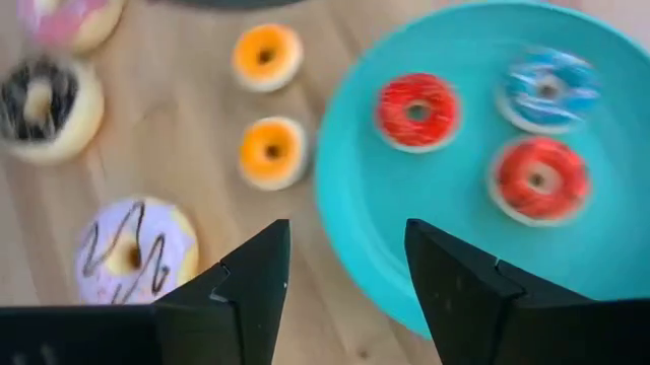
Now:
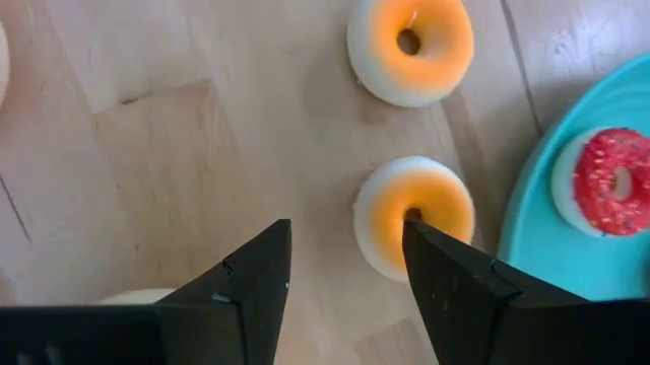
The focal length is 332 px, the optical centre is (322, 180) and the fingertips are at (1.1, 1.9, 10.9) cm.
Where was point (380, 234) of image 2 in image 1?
[246, 161]
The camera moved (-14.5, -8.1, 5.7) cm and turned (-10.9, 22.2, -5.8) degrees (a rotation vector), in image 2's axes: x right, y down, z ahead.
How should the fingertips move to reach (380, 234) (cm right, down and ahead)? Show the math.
Same point in image 1: (246, 161)
Lens distortion: small
Corrected for the turn = (246, 161) rotated by (10.9, -22.2, 5.8) degrees = (89, 68)
Parallax in x = 89 - 380 = -291 px
Pixels from centre = 89 - 322 = -233 px
Depth = (focal length * move right - pixels from centre * move ahead) / parallax = (332 * (-14.5) - (-233) * 5.7) / (-291) = (-4814 - (-1328.1)) / (-291) = -3485.9 / (-291) = 12.0 cm
Right of the camera = (x - centre x) * depth / focal length = (380 - 322) * 12.0 / 332 = 2.1 cm
Down from the camera = (y - centre y) * depth / focal length = (234 - 180) * 12.0 / 332 = 2.0 cm
From the fingertips = (right, down, depth) - fingertips = (2.1, 2.0, 12.0) - (1.1, 1.9, 10.9) = (1.0, 0.1, 1.1) cm
If I closed now, would that point be between the fingertips? maybe
